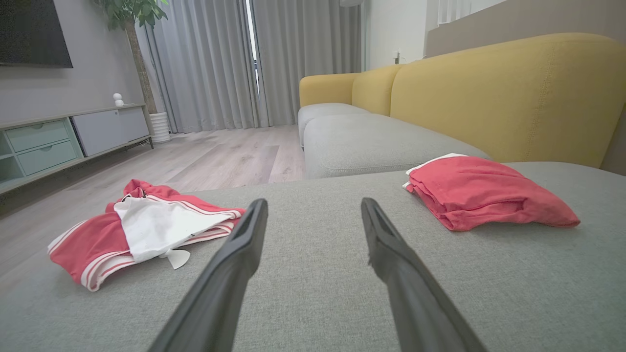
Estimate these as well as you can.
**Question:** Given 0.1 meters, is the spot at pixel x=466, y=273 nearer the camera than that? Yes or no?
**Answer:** No

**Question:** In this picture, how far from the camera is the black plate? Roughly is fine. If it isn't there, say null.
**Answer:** null

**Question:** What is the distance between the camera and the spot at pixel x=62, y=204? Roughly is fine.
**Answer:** 1.4 meters

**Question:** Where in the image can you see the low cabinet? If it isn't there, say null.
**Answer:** x=49, y=141

